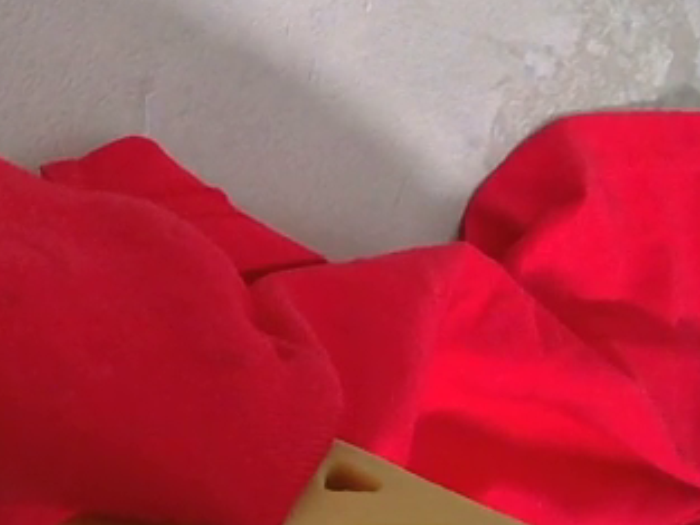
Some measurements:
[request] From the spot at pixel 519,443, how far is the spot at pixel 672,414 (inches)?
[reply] around 3 inches
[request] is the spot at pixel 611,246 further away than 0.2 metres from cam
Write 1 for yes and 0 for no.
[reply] 1
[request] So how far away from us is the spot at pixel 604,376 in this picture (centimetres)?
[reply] around 28 centimetres
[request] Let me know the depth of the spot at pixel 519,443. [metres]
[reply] around 0.27 metres
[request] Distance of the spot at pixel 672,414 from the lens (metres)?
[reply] around 0.31 metres
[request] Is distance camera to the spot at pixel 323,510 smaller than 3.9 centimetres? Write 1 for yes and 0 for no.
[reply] 0
